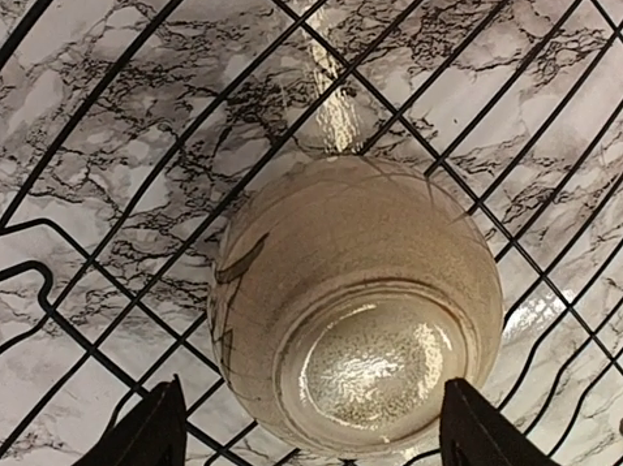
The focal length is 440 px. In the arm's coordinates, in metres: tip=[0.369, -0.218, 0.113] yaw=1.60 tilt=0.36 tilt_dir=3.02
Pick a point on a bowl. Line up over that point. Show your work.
Bowl: pixel (356, 298)
Where the gripper would land: (308, 366)
Offset right in the picture ≈ 0.013 m
Offset up in the picture ≈ 0.019 m
Picture right, in the arm's axes = (cos(yaw), sin(yaw)) = (cos(1.60), sin(1.60)) = (-0.029, 1.000)
Picture up, in the arm's axes = (-sin(yaw), cos(yaw)) = (-1.000, -0.029)
Move = offset right * picture right + offset up * picture up = 0.013 * (-0.029, 1.000) + 0.019 * (-1.000, -0.029) = (-0.019, 0.012) m
New position = tip + move = (0.369, -0.218) + (-0.019, 0.012) = (0.350, -0.206) m
Distance to move = sqrt((-0.019)^2 + 0.012^2) = 0.022 m
Already lined up (within 0.02 m)? 0.022 >= 0.02, so no
